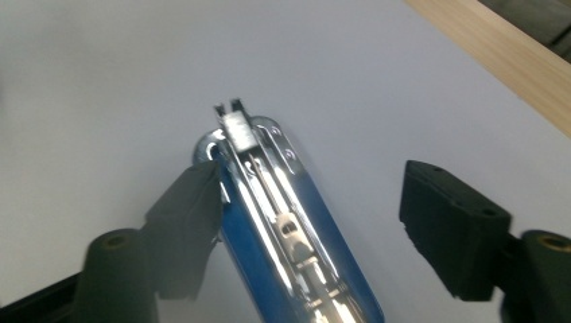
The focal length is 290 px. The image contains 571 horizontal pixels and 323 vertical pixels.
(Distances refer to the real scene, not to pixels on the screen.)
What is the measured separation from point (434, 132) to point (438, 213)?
0.132 m

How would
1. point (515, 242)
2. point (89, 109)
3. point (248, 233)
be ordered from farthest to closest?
point (89, 109), point (248, 233), point (515, 242)

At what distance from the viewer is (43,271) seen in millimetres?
148

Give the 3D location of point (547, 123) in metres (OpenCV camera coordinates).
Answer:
(0.177, -0.026, 0.197)

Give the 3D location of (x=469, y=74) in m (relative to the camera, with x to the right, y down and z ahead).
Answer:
(0.138, -0.065, 0.218)

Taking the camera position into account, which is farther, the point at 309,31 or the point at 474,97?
the point at 309,31

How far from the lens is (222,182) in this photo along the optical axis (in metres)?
0.154

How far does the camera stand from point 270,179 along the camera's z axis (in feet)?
0.462

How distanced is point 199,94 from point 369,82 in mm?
122

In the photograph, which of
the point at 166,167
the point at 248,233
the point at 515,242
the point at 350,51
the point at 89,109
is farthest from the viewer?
the point at 350,51

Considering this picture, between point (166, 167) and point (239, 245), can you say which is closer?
point (239, 245)

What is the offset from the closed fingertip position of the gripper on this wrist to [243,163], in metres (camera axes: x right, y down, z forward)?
(-0.030, -0.005, 0.032)

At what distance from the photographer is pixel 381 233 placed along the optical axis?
0.158 m

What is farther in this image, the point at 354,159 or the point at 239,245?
the point at 354,159

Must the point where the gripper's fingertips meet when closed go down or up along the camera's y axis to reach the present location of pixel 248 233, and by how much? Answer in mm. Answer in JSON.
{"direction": "down", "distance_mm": 29}

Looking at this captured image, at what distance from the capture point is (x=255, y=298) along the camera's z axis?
13.3cm

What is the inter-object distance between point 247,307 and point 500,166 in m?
0.170

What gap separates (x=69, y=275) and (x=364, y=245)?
0.498 feet

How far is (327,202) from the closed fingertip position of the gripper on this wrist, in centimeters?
6.0

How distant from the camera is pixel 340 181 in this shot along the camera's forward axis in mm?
174

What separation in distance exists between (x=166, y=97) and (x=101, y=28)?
0.338 feet

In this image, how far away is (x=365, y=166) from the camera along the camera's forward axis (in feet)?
0.587

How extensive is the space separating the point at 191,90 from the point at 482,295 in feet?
0.647

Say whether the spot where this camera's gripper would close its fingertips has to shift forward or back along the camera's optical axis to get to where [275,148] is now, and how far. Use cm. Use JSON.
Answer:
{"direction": "forward", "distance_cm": 4.8}

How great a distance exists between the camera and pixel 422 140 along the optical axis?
7.41 inches

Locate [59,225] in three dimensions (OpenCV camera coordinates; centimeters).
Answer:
(-12.4, 3.6, 15.9)

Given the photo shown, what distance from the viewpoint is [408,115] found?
19.9 cm
